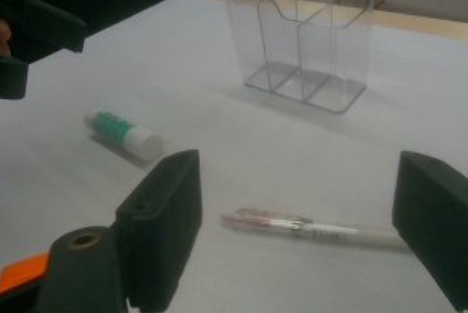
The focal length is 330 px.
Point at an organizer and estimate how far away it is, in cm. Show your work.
Pixel: (305, 3)
Edges: (233, 37), (368, 48)
Size in pixels = √((368 - 233)² + (48 - 37)²) = 135 px
Real size ≈ 13.3 cm
Depth = focal length · real size / size in pixels = 330 · 13.3 / 135 = 32.5 cm
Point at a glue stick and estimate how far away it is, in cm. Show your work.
Pixel: (131, 138)
Edges: (117, 145), (129, 122)
Size in pixels = √((129 - 117)² + (145 - 122)²) = 26 px
Real size ≈ 2.4 cm
Depth = focal length · real size / size in pixels = 330 · 2.4 / 26 = 30.5 cm
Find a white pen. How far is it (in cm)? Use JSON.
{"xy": [273, 222], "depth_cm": 23.5}
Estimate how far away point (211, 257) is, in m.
0.225
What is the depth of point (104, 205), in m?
0.271
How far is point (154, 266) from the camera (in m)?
0.068
